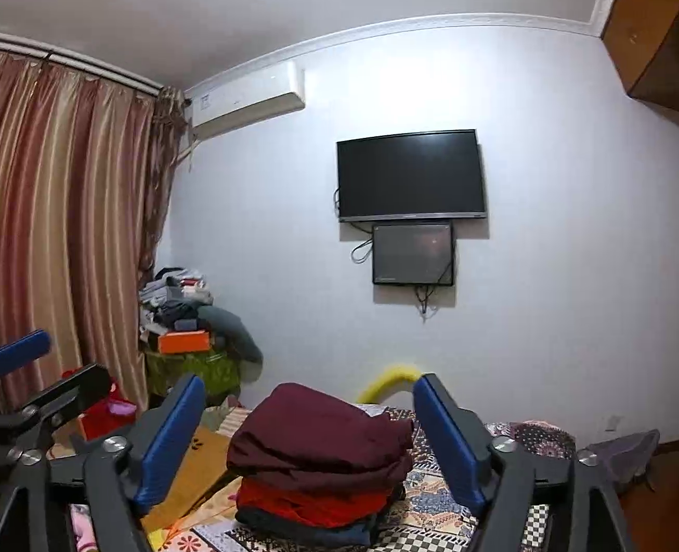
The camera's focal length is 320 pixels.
estimated depth of the surface at column 225, row 299 - 1.94m
lens-to-surface at column 493, row 326 distance - 1.40m
the surface at column 131, row 228 z-depth - 1.63m
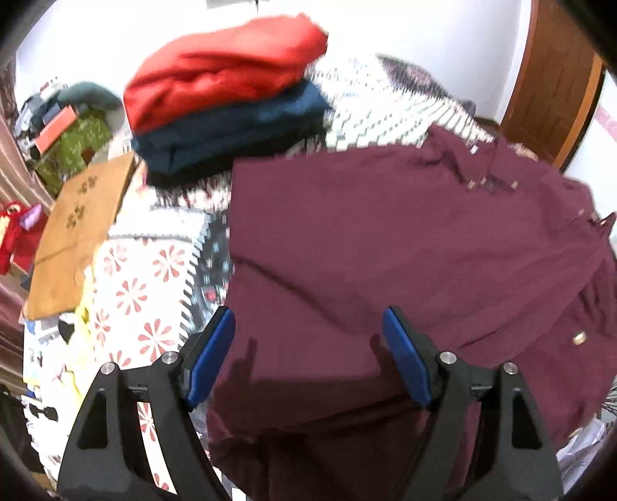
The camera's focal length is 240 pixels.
estimated depth of the surface at column 437, row 303 - 0.14m
lens-to-surface at column 286, row 292 distance - 0.17m
the surface at column 152, row 251 z-depth - 0.21m
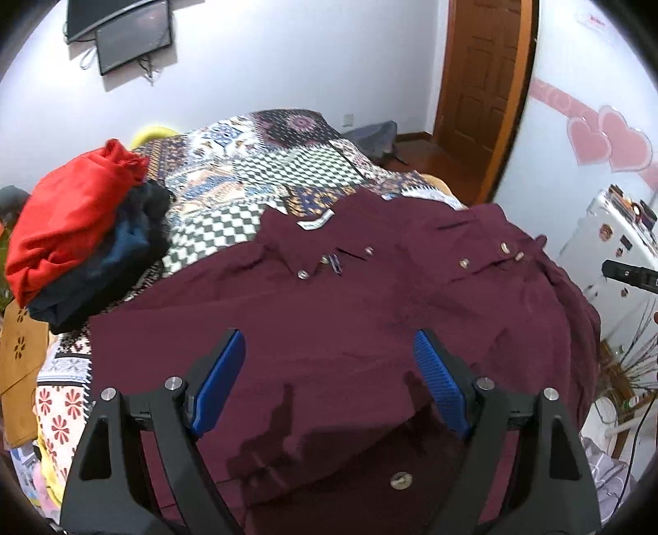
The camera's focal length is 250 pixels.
estimated depth of the surface at column 530, row 192 - 0.87m
lens-to-surface at column 362, row 333 distance - 0.22m
the surface at column 499, row 260 z-depth - 0.21m
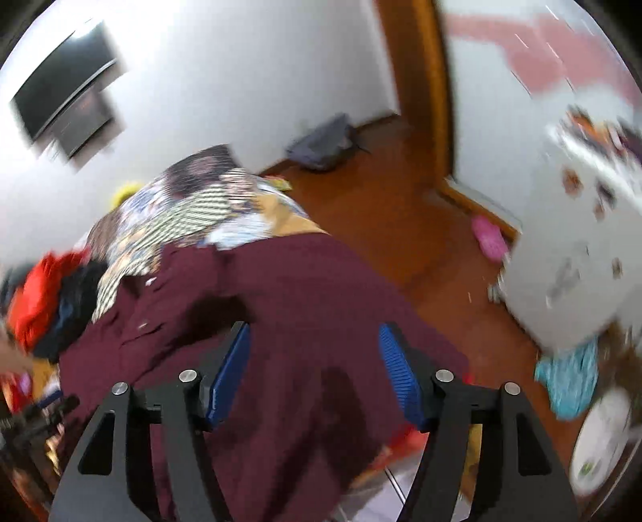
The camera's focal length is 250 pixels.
estimated depth of the surface at column 334, row 86 - 1.42m
lens-to-surface at column 472, row 231 distance - 0.88m
the surface at column 354, row 149 z-depth - 1.50m
